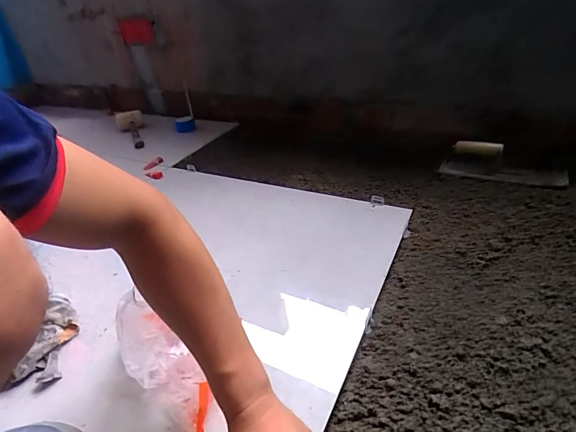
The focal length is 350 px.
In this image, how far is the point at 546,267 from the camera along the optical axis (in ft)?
2.024

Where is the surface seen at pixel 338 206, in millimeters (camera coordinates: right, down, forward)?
(123, -22, 867)

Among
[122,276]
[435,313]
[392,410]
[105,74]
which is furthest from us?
[105,74]

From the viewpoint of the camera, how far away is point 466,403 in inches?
17.38

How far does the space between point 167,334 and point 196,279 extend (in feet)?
0.738

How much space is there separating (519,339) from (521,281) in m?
0.133

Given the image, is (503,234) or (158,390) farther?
(503,234)

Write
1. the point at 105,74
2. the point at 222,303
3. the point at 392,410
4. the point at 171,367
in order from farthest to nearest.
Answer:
the point at 105,74 > the point at 171,367 > the point at 392,410 > the point at 222,303

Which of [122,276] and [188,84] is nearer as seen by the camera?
[122,276]

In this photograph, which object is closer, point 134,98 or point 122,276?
point 122,276

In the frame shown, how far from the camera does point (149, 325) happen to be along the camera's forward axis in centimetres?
53.6

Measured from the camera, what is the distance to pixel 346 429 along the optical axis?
43.2 cm

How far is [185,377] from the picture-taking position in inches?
19.11

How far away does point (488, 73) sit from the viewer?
1.063 metres

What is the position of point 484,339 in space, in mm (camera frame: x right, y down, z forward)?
(286, 179, 513)

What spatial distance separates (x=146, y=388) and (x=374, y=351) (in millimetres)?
324

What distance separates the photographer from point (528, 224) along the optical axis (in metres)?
0.713

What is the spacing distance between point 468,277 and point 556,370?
184mm

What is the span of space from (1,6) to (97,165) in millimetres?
1859

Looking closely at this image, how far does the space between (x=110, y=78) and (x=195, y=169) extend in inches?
29.08

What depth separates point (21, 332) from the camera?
19.5 cm

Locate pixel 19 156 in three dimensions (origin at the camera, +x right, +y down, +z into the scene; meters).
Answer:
(-0.176, -0.039, 0.231)

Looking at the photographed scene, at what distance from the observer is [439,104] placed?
1.173 m
